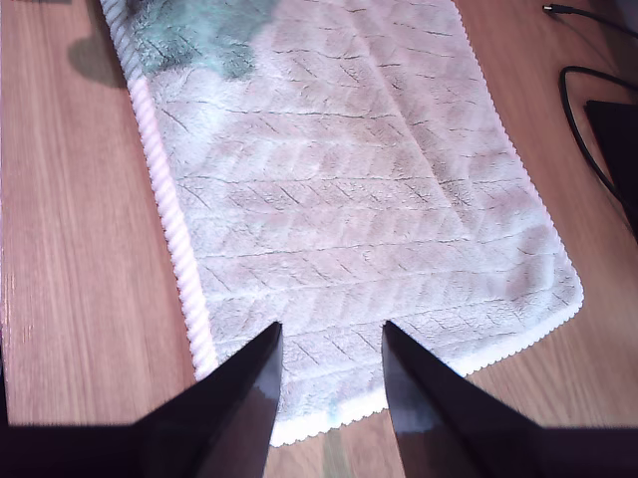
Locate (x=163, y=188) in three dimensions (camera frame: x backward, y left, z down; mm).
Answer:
(-218, 78, -25)

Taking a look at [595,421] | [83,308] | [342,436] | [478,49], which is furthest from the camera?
[478,49]

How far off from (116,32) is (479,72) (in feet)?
0.876

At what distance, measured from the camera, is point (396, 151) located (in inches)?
11.60

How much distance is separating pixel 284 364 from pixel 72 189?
125 mm

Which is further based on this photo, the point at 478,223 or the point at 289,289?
the point at 478,223

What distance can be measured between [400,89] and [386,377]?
0.802 ft

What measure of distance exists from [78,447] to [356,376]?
7.35 inches

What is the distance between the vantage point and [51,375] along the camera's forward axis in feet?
0.575

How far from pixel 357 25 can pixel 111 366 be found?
267mm

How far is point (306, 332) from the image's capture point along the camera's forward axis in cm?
22.6

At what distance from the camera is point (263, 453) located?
0.353 ft

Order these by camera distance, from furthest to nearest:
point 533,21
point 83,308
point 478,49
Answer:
point 533,21, point 478,49, point 83,308

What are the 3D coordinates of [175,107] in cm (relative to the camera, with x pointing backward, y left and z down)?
(-23.4, 7.8, -7.0)

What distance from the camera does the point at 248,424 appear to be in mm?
94

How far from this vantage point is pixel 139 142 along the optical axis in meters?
0.222

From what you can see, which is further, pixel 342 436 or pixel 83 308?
pixel 342 436

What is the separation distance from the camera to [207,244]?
21.9 cm

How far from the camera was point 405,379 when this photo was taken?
10.5 cm

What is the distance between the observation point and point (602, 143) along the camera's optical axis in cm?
40.3

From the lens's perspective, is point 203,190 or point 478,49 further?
point 478,49

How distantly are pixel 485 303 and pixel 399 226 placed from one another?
0.243 feet

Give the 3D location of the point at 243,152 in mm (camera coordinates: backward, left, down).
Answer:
(-244, 44, -48)
